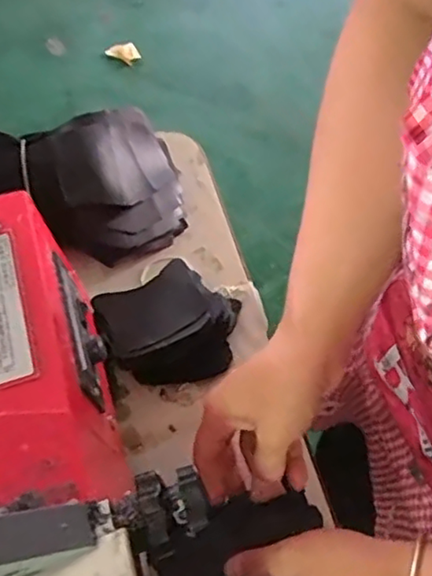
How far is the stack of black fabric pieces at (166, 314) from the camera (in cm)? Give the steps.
Endpoints: (92, 308), (240, 308)
Actual span ≈ 13.4 cm
Span in pixels = 240 − 92 = 148 px
Focal length ≈ 620 px
Depth = focal length × actual span ÷ span in pixels = 620 × 13.4 ÷ 148 = 56.1 cm
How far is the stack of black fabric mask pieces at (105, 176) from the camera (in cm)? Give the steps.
Endpoints: (81, 115), (129, 257)
Actual span ≈ 14.4 cm
Span in pixels = √((129 − 81)² + (257 − 115)²) = 150 px
Depth = focal length × actual span ÷ span in pixels = 620 × 14.4 ÷ 150 = 59.5 cm
